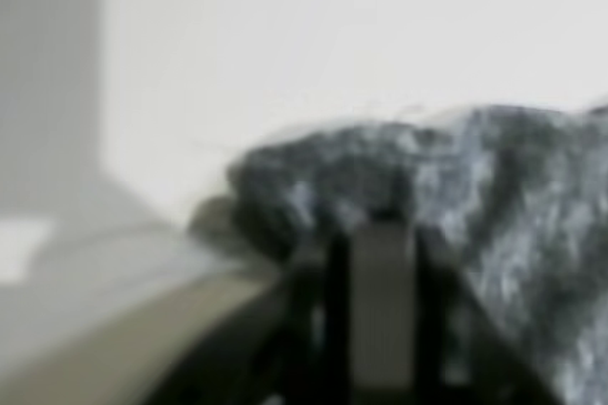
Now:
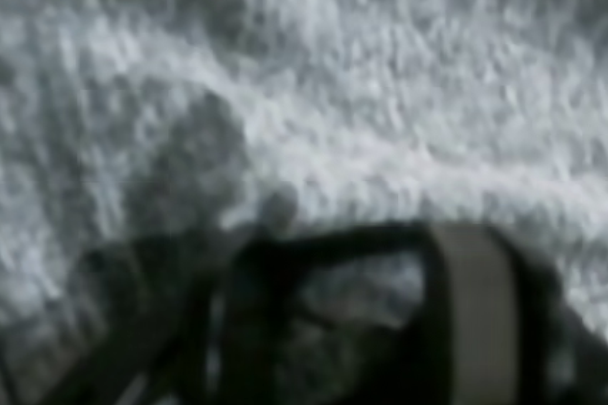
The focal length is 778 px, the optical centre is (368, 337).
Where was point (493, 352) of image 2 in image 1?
moved
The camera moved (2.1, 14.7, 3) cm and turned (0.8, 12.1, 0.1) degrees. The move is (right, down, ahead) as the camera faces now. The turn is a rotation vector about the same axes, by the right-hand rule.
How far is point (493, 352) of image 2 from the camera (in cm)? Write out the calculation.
Match in image 1: it moved, so can't triangulate
Depth ≈ 9.1 cm
